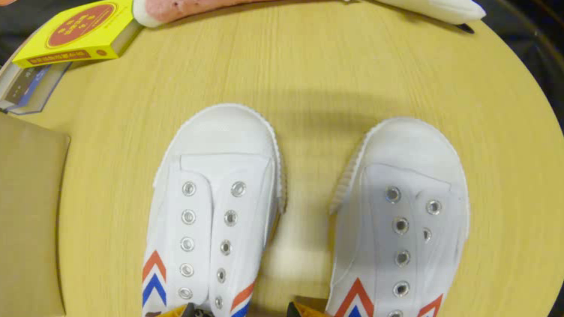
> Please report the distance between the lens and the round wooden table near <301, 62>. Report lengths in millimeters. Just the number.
225
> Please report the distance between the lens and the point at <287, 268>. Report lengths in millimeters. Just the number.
156
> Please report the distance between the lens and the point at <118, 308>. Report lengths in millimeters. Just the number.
147
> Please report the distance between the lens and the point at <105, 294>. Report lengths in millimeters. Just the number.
153
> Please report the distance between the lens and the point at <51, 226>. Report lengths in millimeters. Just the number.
174
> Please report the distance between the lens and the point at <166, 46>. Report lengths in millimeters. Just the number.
261
